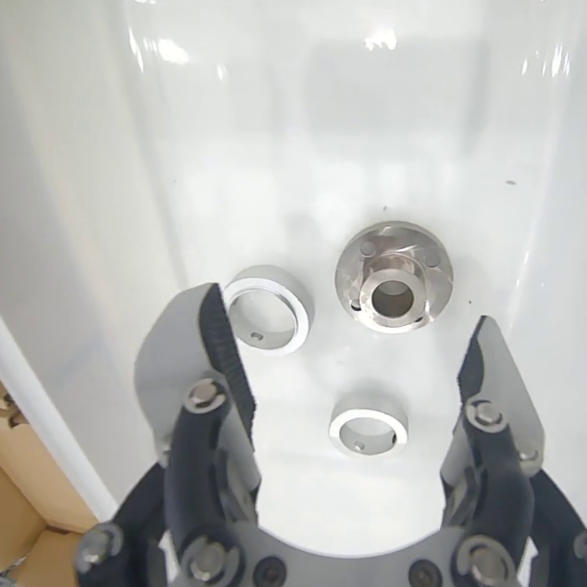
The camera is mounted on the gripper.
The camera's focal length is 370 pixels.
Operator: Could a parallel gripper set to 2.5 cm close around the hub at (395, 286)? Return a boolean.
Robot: false
